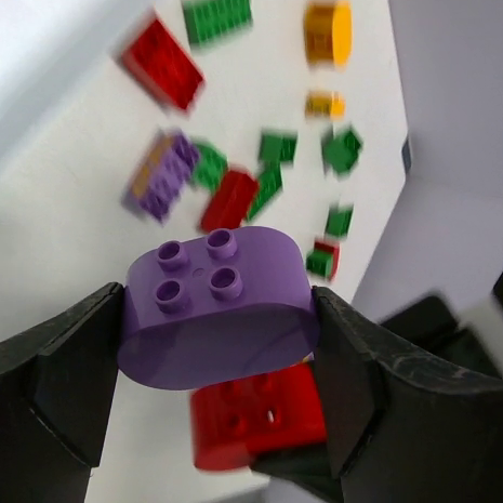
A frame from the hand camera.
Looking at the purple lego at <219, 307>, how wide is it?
~57 millimetres.
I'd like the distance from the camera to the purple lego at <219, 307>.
~115 millimetres.
